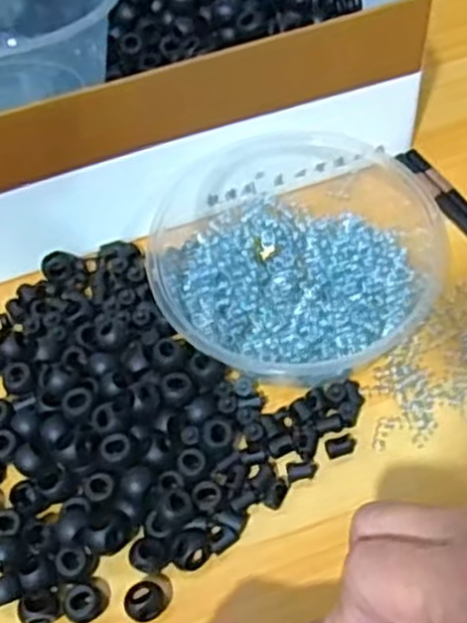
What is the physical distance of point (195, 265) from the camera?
41.4cm

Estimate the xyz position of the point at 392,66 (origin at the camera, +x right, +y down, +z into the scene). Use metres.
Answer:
(0.088, -0.132, 0.435)

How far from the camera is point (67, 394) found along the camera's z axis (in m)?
0.392

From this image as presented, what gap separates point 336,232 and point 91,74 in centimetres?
17.1

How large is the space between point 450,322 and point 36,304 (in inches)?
8.90

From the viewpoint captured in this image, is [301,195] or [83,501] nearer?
[83,501]

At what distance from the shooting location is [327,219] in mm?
440

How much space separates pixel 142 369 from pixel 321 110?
17.5cm

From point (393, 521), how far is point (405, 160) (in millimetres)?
273

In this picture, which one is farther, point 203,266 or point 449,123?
point 449,123

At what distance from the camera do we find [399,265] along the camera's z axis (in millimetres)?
410

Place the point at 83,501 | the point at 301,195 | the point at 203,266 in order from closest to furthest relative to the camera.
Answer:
the point at 83,501 → the point at 203,266 → the point at 301,195

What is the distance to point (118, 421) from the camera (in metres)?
0.383

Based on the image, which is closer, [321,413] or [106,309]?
[321,413]

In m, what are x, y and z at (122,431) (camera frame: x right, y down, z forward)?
(-0.053, 0.059, 0.382)

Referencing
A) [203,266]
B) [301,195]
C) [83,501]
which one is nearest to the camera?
[83,501]

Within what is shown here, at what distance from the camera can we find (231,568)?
14.28 inches

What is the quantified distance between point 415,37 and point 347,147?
7.2 centimetres

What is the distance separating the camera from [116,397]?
0.391 metres

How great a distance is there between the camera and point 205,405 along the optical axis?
1.295 ft

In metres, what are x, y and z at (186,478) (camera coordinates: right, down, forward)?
(-0.022, 0.081, 0.377)

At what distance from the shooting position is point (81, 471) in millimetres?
382

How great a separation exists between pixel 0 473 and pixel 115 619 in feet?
0.304
